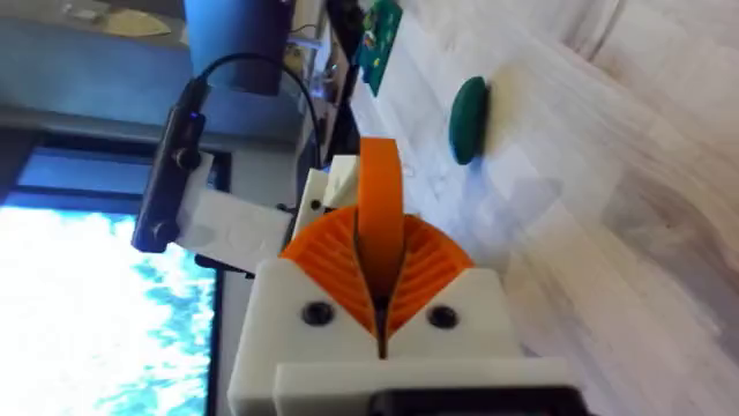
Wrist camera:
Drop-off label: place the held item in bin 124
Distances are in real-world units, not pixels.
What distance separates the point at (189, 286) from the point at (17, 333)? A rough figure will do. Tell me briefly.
It comes to 0.9 m.

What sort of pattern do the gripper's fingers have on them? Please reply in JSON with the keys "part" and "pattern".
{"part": "gripper fingers", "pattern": "ridged lines"}

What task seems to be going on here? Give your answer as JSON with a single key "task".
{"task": "gripping and moving an object at a table"}

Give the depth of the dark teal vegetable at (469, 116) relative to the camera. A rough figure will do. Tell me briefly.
Around 0.4 m.

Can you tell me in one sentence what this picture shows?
A white gripper with ribbed orange fingers is holding an orange object above a pale wood-look surface with a green oval object on it, with a bright window in the background.

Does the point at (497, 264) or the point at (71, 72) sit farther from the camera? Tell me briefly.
The point at (71, 72), I'd say.

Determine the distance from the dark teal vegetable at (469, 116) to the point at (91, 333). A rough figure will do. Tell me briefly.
Estimated: 2.7 m.

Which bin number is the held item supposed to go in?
Bin 124

